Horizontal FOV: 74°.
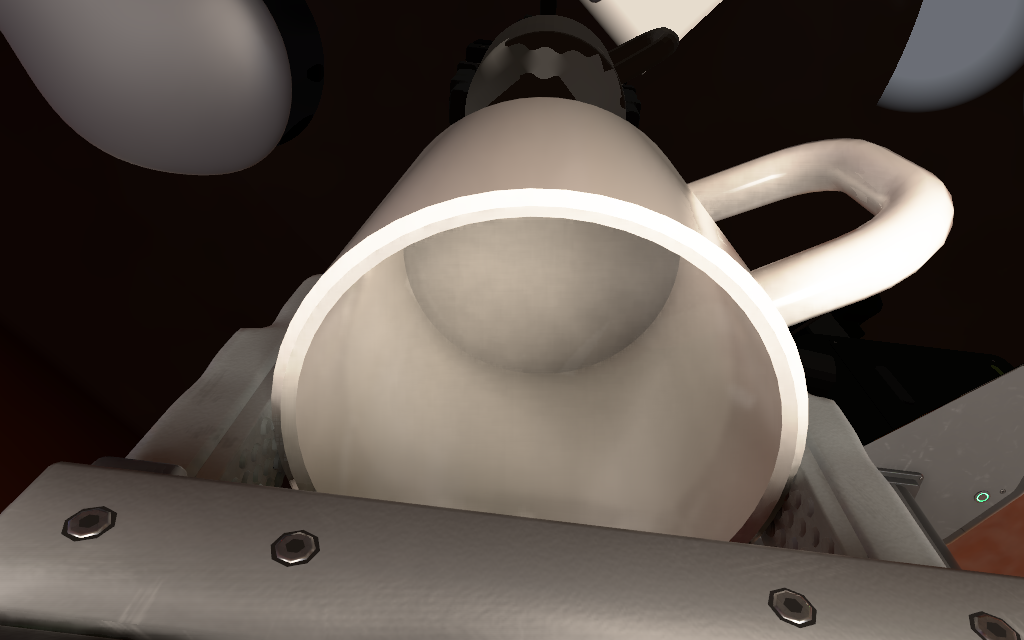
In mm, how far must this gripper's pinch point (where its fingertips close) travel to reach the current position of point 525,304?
33

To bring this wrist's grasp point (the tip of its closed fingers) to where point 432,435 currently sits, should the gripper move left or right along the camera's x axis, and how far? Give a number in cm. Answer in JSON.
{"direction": "left", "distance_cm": 2.5}

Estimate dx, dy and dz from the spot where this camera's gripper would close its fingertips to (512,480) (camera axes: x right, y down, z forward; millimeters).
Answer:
(-5, 34, 1)

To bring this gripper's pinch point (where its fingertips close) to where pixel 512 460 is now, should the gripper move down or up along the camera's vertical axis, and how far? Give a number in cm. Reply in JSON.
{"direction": "down", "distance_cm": 3.1}

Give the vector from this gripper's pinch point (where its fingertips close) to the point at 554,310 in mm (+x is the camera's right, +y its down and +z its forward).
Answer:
(7, -7, 32)

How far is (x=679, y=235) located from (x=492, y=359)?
116 millimetres

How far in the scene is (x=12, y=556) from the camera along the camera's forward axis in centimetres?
6.4

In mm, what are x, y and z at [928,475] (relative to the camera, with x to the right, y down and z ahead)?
(589, 220, 968)

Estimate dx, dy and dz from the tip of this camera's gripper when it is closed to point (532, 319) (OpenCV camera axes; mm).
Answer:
(1, -4, 34)

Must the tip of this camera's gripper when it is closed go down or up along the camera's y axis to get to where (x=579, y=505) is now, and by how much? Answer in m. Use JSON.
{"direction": "down", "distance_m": 0.038}

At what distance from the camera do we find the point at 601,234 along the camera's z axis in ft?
0.606

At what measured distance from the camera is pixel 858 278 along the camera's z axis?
108 millimetres

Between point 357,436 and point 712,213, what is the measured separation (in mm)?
95

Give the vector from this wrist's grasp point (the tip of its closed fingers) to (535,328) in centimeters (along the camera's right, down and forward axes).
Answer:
(0.2, -0.2, 3.5)

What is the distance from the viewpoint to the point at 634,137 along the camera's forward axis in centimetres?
15.1

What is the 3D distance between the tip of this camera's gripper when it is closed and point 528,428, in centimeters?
3.1

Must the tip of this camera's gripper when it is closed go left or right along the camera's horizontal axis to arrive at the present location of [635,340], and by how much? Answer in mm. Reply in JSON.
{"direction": "right", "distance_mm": 31}

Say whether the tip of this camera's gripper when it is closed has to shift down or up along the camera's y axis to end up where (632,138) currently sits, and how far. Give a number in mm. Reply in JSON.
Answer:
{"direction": "up", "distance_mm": 43}

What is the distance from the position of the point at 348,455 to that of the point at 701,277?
3.52 inches

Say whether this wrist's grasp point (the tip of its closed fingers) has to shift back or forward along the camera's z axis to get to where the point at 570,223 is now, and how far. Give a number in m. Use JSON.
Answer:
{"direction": "forward", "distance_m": 0.020}
